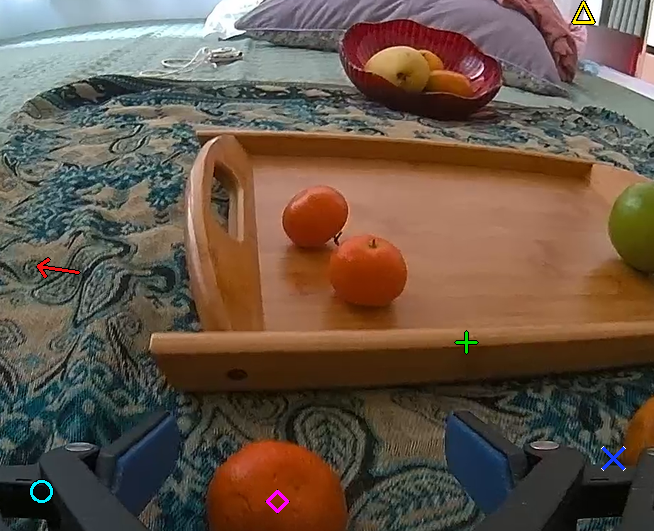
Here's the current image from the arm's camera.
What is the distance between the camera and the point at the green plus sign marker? roughly 0.199 meters
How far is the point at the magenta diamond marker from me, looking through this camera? roughly 0.128 meters
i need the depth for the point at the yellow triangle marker roughly 1.638 meters
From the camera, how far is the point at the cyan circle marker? roughly 0.084 meters
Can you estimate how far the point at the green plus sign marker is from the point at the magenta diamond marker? roughly 0.103 meters
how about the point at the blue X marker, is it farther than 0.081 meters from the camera yep
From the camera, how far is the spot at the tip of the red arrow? roughly 0.261 meters
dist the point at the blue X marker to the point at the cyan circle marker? roughly 0.197 meters
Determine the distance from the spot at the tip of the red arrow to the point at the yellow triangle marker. roughly 2.006 meters
